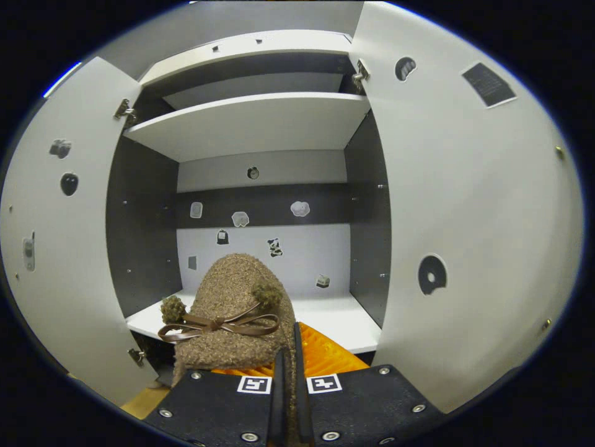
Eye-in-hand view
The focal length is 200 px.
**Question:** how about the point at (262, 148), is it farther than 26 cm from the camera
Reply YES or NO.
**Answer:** YES

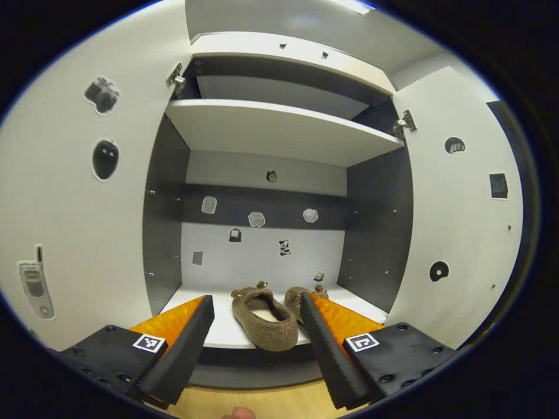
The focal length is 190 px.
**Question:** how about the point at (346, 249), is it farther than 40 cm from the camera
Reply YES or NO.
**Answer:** YES

